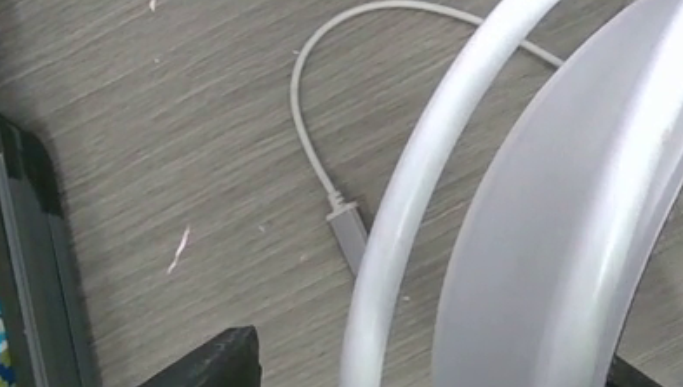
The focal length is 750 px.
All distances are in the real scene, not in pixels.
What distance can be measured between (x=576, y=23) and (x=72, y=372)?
11.41 inches

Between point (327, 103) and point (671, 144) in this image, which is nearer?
point (671, 144)

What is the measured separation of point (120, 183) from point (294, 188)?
87 millimetres

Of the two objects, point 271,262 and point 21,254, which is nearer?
point 21,254

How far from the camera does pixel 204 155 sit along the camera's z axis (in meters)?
0.382

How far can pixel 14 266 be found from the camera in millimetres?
333

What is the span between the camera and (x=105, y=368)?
376 millimetres

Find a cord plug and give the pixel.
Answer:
(346, 229)

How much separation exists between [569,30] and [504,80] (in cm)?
4.0

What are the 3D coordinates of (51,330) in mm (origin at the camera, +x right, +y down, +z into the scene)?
(-127, 61, 342)

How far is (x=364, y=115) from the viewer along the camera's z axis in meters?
0.374

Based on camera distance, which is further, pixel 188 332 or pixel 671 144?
pixel 188 332

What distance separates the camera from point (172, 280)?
0.377 metres

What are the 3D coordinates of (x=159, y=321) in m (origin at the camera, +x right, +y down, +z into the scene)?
(-0.089, 0.064, 0.375)

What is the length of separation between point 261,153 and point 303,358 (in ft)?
0.336

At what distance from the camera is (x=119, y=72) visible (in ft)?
1.285

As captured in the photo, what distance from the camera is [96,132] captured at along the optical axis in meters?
0.390

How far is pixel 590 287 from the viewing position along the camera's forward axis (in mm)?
84
